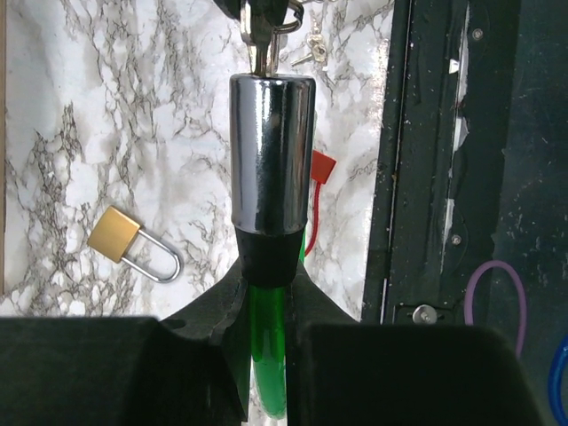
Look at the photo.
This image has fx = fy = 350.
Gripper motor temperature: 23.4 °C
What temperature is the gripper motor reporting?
The gripper motor is reporting 23.4 °C.

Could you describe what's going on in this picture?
A gripper is holding a shiny chrome cylinder with a key sticking out of its top and a green section below, over a marble-patterned surface. A padlock, a red item with a thin strap and some keys lie on the surface. On the right is a dark area with a black metal edge, where parts of a purple loop and a blue loop can be seen.

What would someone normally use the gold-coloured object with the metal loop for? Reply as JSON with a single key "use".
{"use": "locking things such as gates, lockers or boxes shut"}

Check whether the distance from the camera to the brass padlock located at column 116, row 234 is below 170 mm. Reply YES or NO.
NO.

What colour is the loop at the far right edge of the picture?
Blue

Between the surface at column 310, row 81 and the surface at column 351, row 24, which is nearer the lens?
surface at column 310, row 81

